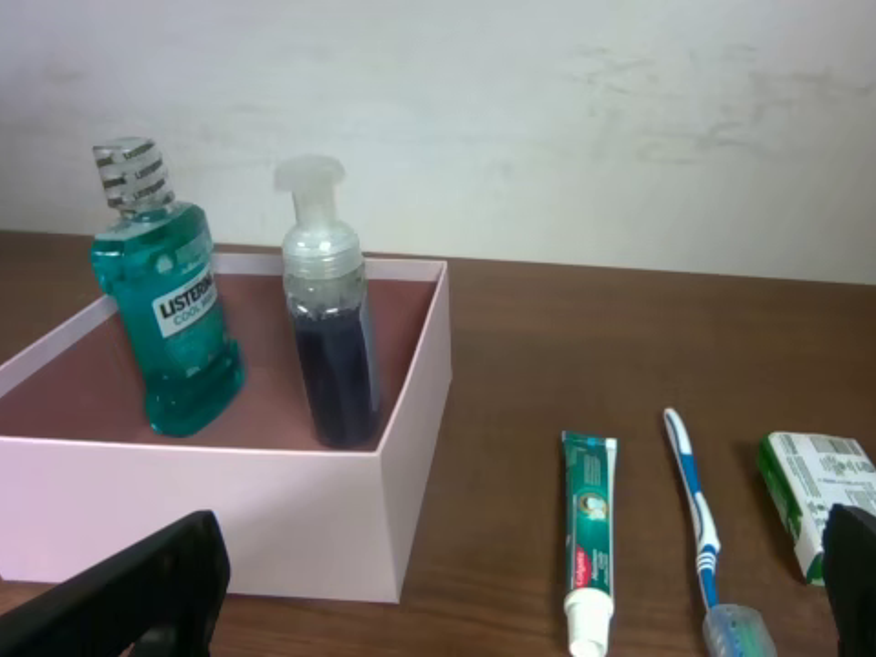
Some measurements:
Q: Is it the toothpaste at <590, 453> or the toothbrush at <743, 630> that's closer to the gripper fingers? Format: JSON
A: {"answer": "toothbrush"}
